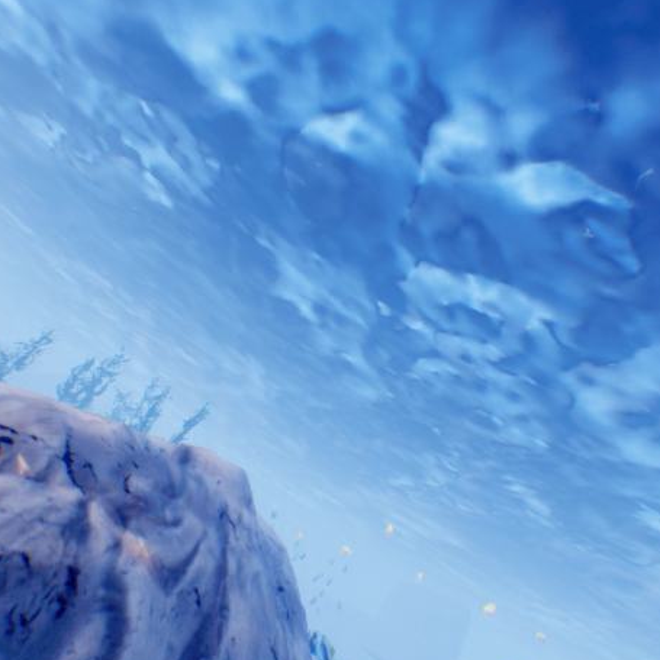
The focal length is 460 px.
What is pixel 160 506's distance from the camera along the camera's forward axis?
4.21 metres

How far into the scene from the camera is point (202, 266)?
18373 millimetres

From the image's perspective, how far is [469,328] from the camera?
12936 mm

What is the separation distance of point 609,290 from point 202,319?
17874mm

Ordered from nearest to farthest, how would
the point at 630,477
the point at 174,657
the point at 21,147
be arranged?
the point at 174,657 → the point at 630,477 → the point at 21,147

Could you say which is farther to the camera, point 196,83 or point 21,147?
point 21,147

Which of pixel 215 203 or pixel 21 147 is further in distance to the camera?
pixel 21 147

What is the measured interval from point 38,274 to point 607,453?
3566 cm

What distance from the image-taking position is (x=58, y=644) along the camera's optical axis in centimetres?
276

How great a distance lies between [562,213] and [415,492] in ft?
71.0

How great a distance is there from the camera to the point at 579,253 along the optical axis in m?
9.47

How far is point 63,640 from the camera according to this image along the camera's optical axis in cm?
279

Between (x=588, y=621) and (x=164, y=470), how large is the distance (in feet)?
119

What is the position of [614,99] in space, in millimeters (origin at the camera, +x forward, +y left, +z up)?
(7312, -4099, 3282)

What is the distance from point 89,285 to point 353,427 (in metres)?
18.4

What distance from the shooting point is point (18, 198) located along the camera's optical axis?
23.0m

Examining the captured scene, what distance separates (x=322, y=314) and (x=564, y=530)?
48.1 feet

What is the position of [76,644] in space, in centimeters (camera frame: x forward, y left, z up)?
(281, 169, -210)

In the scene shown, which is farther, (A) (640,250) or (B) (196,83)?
(B) (196,83)

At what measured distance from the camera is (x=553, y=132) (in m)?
8.08

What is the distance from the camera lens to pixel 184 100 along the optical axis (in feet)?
38.9

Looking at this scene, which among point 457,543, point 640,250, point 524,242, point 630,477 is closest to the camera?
point 640,250

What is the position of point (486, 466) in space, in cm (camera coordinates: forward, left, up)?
(1918, -650, -578)
